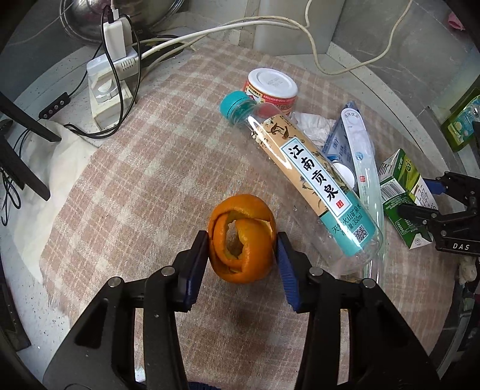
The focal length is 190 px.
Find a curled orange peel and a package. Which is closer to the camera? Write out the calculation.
Curled orange peel: at (252, 215), depth ≈ 10.7 cm
Package: at (397, 193), depth ≈ 14.3 cm
Depths: 10.7 < 14.3
Closer to the camera: curled orange peel
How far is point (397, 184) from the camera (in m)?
0.139
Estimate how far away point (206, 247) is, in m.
0.104
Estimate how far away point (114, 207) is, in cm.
13.3
